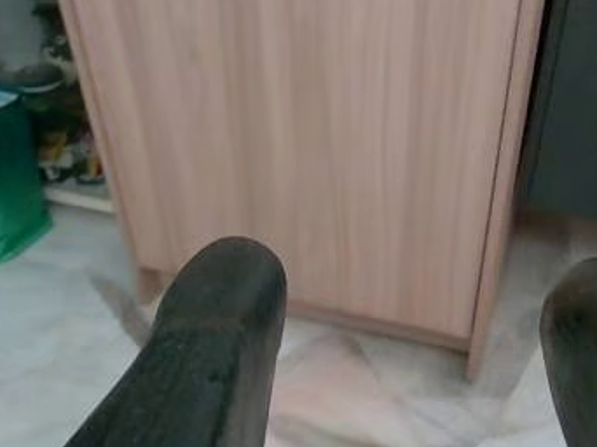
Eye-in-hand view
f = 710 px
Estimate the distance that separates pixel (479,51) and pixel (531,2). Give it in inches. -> 2.9 in
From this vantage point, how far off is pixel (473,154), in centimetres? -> 82.4 cm
